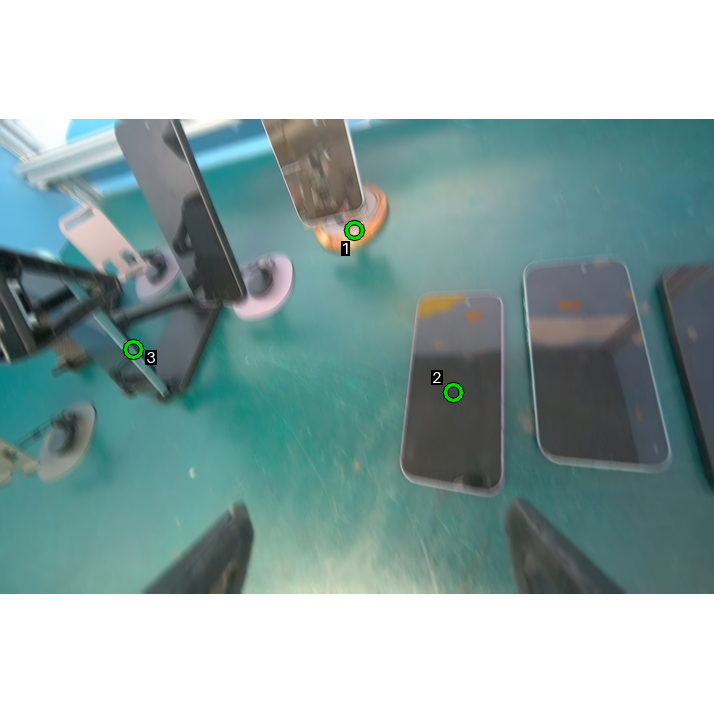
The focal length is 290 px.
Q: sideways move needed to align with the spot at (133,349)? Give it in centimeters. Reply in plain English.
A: Close to 21.5 centimetres to the left.
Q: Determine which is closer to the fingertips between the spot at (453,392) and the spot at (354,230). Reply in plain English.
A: Closest is the spot at (453,392).
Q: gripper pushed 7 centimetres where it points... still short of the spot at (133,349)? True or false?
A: True
